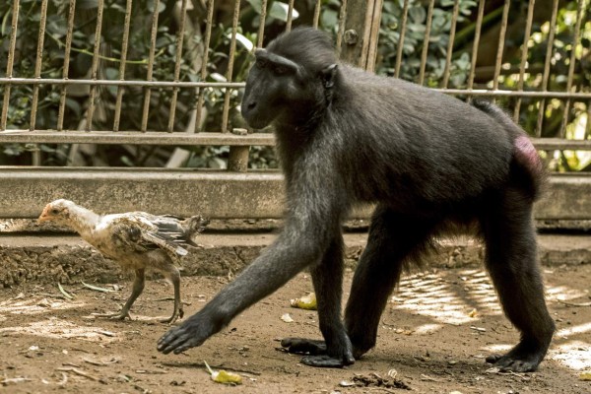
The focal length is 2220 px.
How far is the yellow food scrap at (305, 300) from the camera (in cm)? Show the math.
Edge pixels: (290, 301), (316, 301)
True size ≈ 17.7 cm
Apparent size = 316 - 290 = 26 px
Depth = focal length * true size / apparent size = 2220 * 17.7 / 26 = 1511.3 cm
